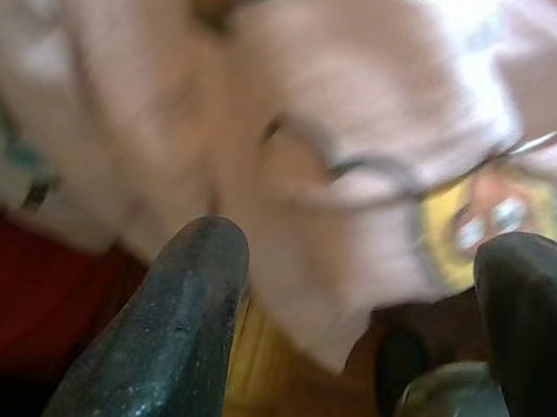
> quick check: the point at (314,8) or the point at (163,33) closer to cam?
the point at (314,8)
> What is the distance between the camera and the point at (136,388)? No need to be exact. Spell it out.
fifty-eight millimetres
> Let me know the depth of the point at (230,9). No need to be exact. Spell it out.
one hundred seventy-two millimetres
> The point at (178,126) is how far from the camera? No need to be exact. Spell it out.
two hundred twenty-seven millimetres
> how far between the point at (231,119) and the point at (230,9)
No need to be exact. Spell it out.
forty-one millimetres
> Is the point at (80,5) nearer than 100 millimetres to the camera or not?
no
> What's the distance from my viewpoint to the point at (231,119)? No need to be exact. Spell it out.
one hundred ninety-six millimetres
> What's the 3D distance the point at (314,8) to the point at (178,126)? No need to be exact. Spell it out.
ninety-four millimetres
